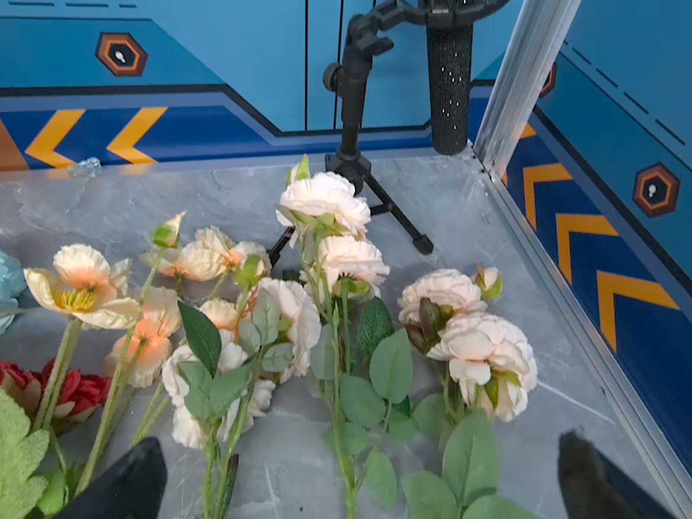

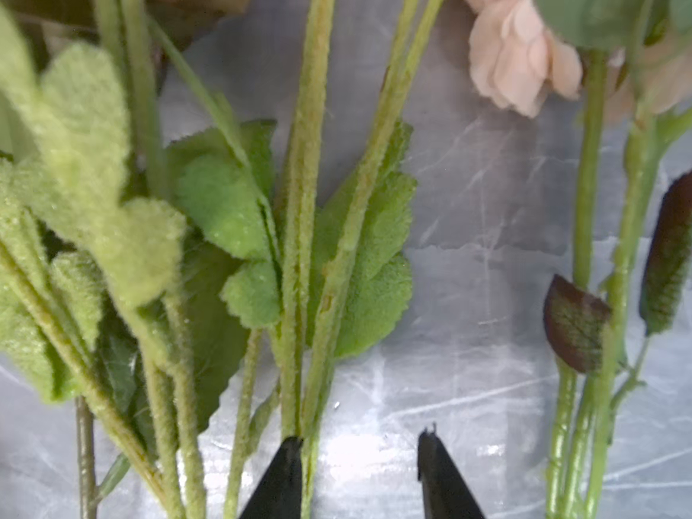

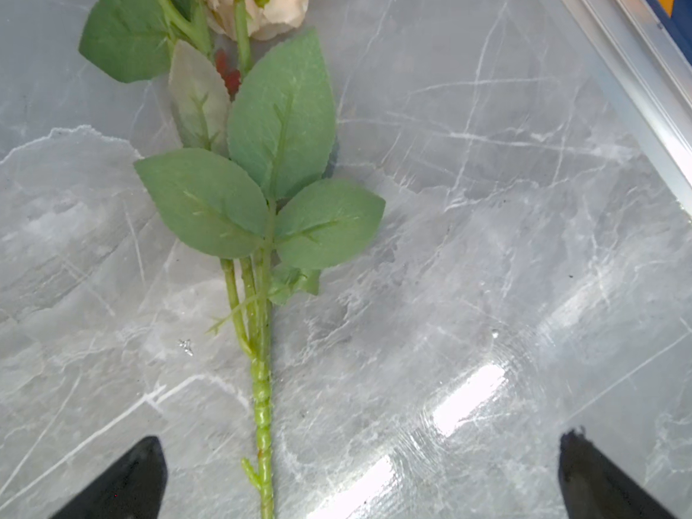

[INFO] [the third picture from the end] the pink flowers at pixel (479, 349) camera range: 0.28 metres
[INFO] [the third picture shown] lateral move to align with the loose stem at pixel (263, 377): 0.04 metres left
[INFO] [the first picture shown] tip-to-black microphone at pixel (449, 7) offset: 0.06 metres right; 0.09 metres up; 0.26 metres forward
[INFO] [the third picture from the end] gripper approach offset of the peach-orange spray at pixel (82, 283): 0.17 metres
